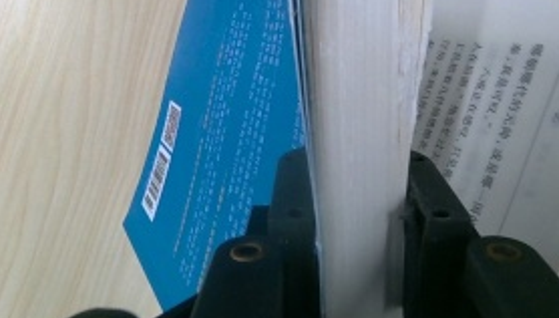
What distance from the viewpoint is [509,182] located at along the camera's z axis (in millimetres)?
134

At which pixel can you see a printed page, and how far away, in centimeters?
(547,103), 12.9 centimeters

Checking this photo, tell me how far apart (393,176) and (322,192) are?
0.53 inches

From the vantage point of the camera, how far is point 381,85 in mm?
70

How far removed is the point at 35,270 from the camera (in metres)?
0.321

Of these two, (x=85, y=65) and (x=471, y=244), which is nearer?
(x=471, y=244)

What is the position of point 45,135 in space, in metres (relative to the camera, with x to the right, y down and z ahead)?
(-0.171, -0.017, 0.330)

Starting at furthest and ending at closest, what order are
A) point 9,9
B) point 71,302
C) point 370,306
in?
point 9,9
point 71,302
point 370,306

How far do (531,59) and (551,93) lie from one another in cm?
1.4

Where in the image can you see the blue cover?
(226,145)

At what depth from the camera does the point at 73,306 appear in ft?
1.031

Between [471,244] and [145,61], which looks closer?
[471,244]

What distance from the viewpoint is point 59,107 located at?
0.331 metres

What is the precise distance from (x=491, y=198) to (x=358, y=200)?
8.2 cm

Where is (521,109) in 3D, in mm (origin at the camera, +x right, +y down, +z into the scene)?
(78, -16, 135)

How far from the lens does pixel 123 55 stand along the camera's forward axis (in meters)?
0.328

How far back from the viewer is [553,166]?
12.4cm

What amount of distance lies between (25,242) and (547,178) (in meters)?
0.334

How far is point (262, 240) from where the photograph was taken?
77 mm
